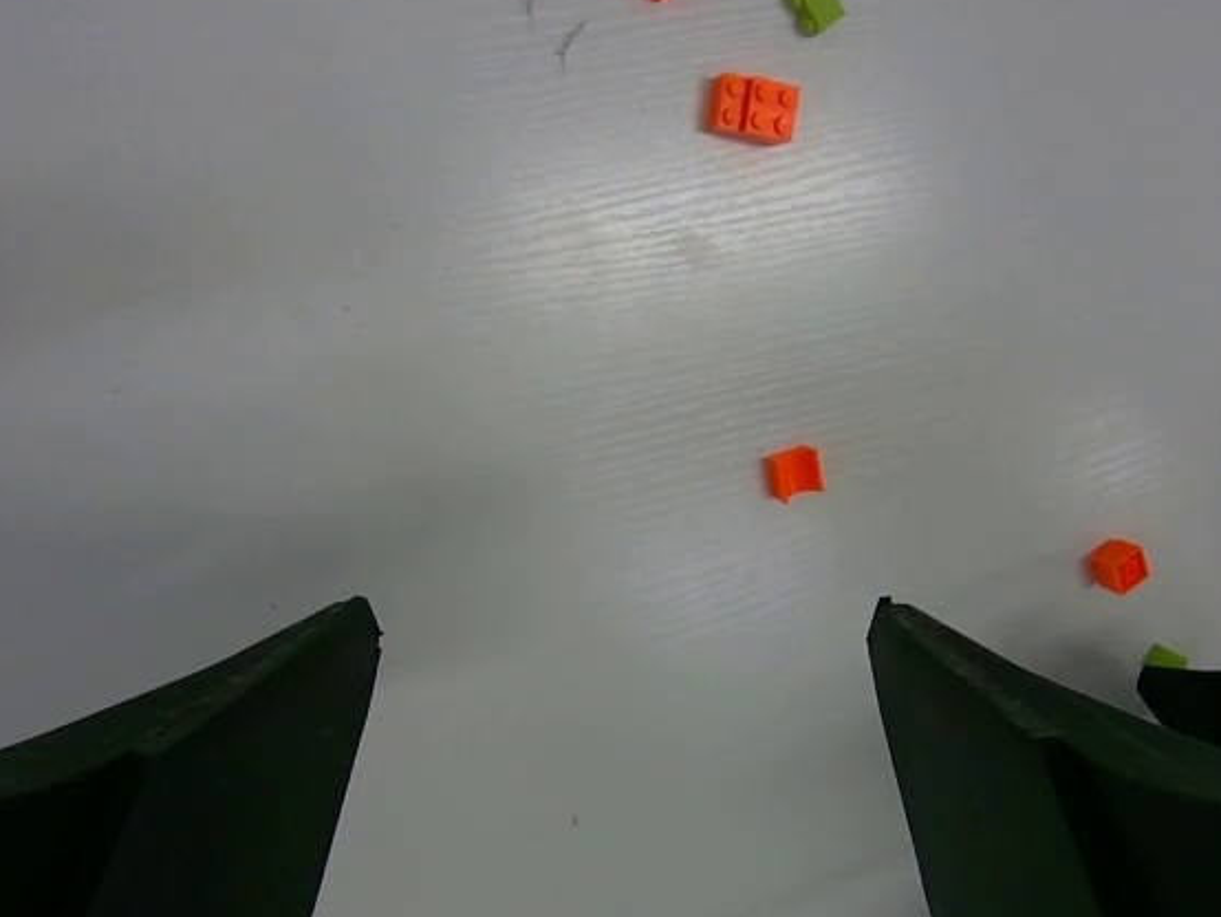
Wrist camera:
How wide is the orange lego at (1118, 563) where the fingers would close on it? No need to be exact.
about 2 centimetres
